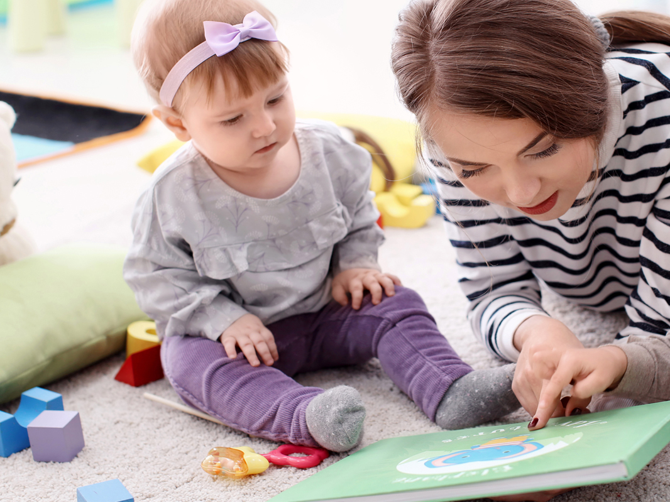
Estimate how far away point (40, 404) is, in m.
0.973
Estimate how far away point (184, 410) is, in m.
1.005
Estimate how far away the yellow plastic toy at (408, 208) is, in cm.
156.2
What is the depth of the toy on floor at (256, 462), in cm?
86.6
